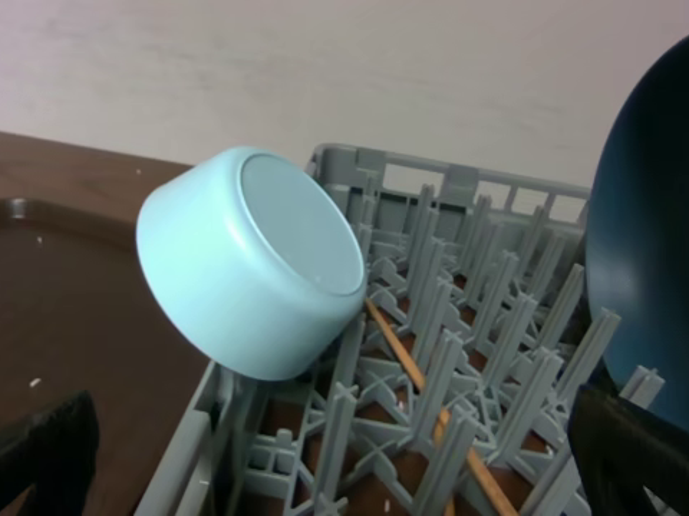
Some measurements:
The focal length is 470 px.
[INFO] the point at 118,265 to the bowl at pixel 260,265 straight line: 27.2 centimetres
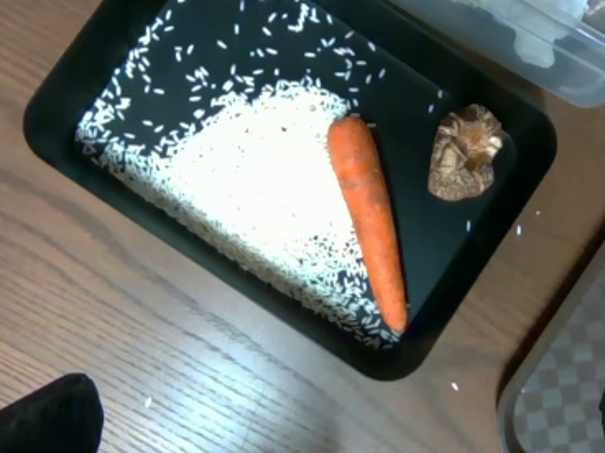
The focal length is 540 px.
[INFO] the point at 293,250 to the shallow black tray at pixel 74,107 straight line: 16.6 centimetres
